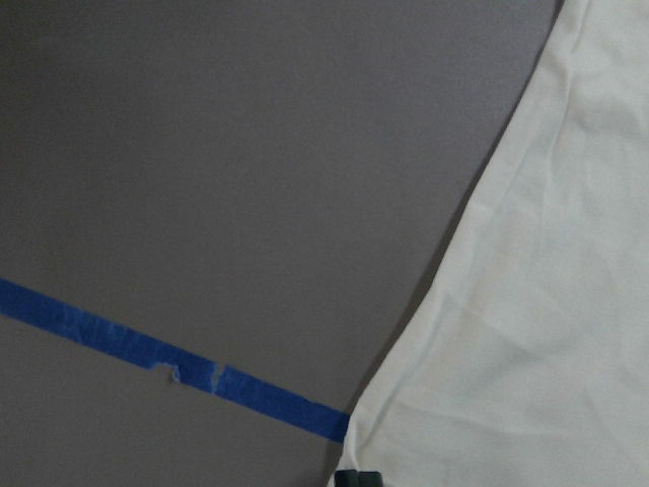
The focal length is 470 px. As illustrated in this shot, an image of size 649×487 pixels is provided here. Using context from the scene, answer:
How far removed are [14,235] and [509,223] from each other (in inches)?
6.52

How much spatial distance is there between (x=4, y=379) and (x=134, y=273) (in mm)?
51

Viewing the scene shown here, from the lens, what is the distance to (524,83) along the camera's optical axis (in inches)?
6.75

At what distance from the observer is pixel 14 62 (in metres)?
0.146

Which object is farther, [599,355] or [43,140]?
[599,355]

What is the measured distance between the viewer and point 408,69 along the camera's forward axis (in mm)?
165

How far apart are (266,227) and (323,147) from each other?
34mm

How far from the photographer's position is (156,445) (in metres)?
0.153

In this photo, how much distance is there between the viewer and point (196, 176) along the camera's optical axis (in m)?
0.155

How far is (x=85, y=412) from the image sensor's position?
0.150 metres

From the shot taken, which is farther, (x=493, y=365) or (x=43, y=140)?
(x=493, y=365)

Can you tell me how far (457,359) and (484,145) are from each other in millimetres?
77

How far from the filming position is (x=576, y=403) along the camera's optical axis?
17.6 centimetres

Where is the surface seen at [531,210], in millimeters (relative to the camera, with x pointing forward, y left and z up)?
(172, -75, 13)

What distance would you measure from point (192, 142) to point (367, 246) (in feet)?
0.223

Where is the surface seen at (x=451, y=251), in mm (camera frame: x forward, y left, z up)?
(168, -45, -2)

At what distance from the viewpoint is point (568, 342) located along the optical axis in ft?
0.572

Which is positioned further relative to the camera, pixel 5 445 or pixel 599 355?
pixel 599 355

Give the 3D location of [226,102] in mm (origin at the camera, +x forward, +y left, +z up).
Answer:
(156, 32, 47)

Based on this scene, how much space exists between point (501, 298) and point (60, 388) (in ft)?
0.495

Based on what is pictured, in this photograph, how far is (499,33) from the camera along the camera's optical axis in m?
0.169
